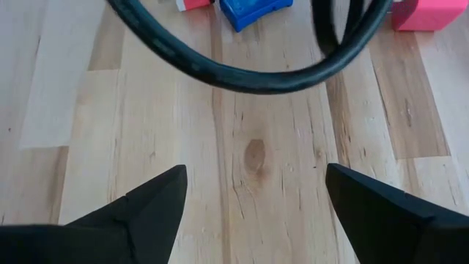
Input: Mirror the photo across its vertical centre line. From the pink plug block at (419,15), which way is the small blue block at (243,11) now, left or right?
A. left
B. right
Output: B
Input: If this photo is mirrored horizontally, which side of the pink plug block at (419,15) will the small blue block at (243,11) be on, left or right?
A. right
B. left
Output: A
